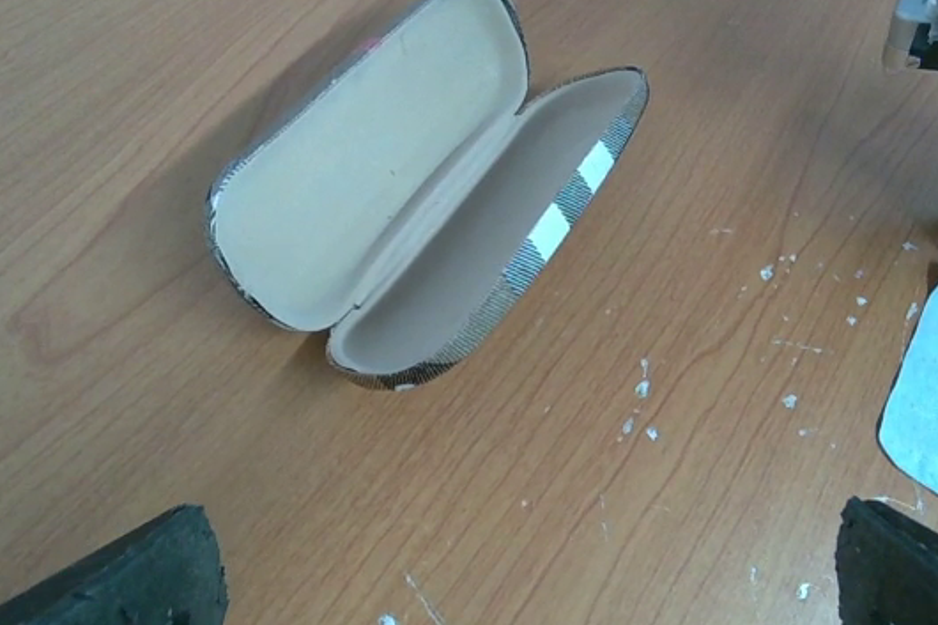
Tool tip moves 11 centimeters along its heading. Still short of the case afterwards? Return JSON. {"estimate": true}
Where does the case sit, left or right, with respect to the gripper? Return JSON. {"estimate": "left"}
